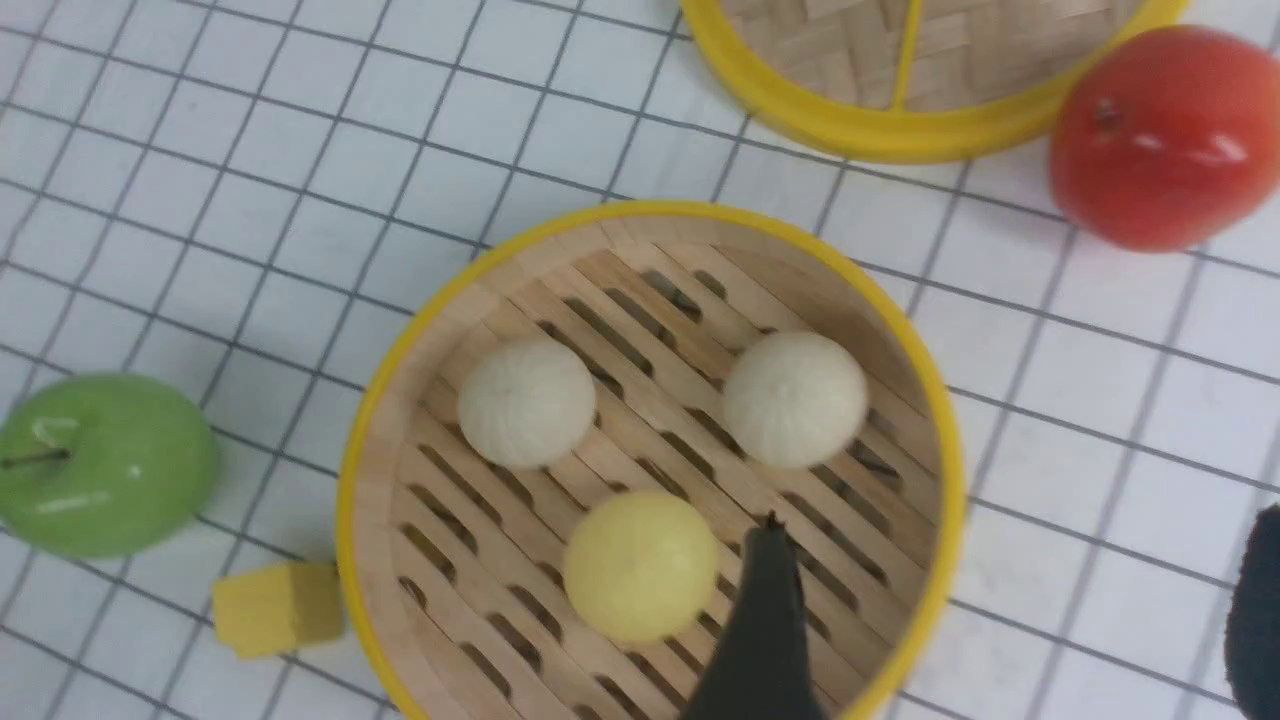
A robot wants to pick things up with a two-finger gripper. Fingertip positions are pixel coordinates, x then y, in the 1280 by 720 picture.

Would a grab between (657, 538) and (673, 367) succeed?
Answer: No

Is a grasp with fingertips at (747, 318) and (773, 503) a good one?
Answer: Yes

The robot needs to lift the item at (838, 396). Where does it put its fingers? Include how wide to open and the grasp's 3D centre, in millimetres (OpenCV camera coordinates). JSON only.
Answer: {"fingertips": [[793, 313], [794, 499]], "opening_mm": 69, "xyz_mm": [50, 10, 333]}

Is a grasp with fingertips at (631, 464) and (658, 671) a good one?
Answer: Yes

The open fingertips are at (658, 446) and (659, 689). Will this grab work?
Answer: Yes

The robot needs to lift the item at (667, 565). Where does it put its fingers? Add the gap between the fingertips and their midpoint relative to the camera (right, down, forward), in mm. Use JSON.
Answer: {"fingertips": [[630, 465], [663, 669]], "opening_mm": 74, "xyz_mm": [-5, 69, 334]}

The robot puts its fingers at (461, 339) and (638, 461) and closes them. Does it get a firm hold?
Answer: No

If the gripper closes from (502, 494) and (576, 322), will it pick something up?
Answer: Yes

